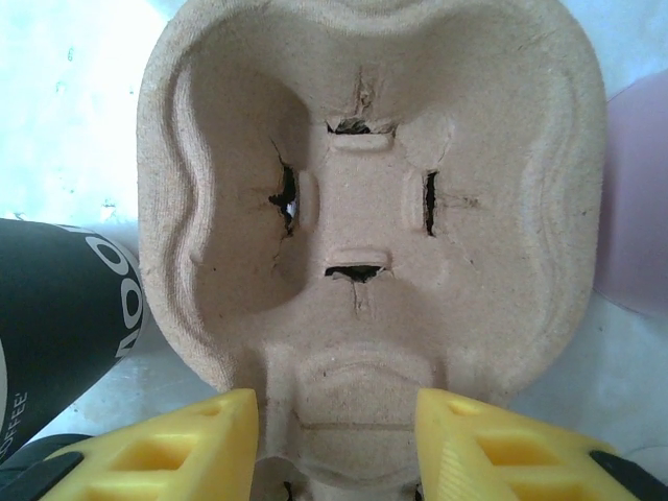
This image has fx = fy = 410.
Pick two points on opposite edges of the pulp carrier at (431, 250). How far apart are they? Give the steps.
Physical size ≈ 10.5 cm
Edge pixels: (140, 250), (595, 250)
Apparent size = 595 - 140 = 455 px
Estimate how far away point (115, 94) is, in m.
0.175
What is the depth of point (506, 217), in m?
0.102
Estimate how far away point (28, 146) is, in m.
0.178
